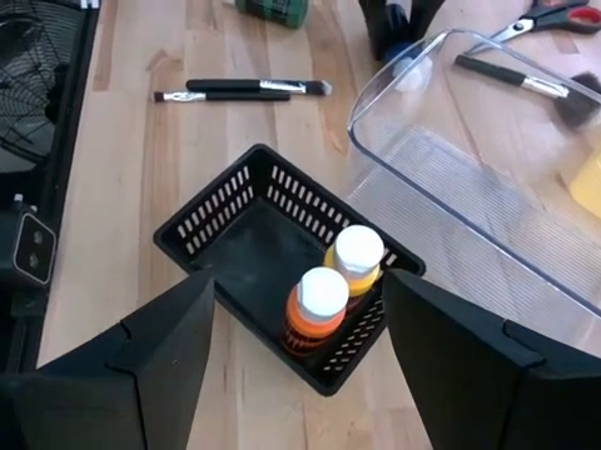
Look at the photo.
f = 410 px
<question>tool tip to the orange paint bottle located at column 319, row 293, distance please
Report lengths in cm.</question>
<answer>10.7</answer>
<question>How far must the arm move sideways so the gripper is aligned with the yellow bottle located at column 353, row 255? Report lengths in cm. Positive means right.</question>
<answer>3.4</answer>
<question>Do you need to move left to be aligned with the black basket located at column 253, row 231? True or false?</question>
<answer>true</answer>
